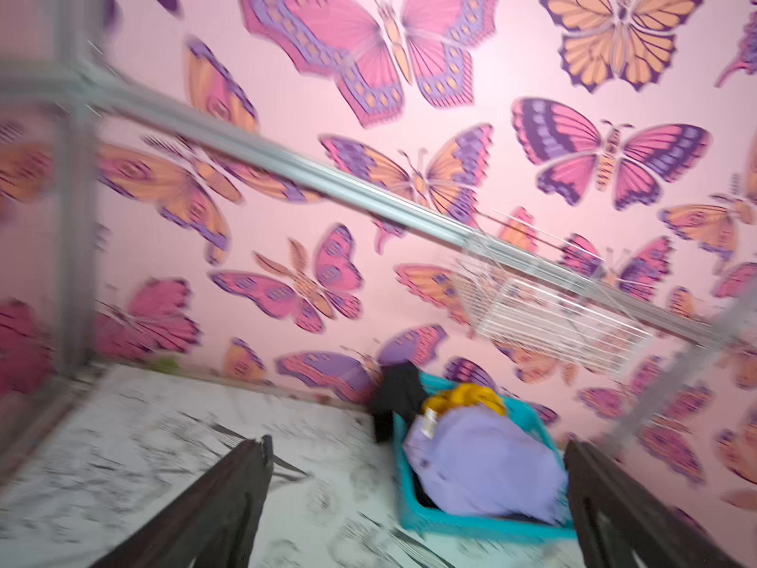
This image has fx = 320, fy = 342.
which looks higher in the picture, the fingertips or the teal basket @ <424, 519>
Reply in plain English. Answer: In the picture, the fingertips appear higher than the teal basket @ <424, 519>.
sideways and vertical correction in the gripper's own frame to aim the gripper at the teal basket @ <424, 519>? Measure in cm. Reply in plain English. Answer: It's 0.9 centimetres right and 38.8 centimetres down.
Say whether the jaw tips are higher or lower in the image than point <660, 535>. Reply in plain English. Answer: In the image, the jaw tips appear higher than point <660, 535>.
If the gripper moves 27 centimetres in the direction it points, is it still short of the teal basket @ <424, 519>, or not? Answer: No.
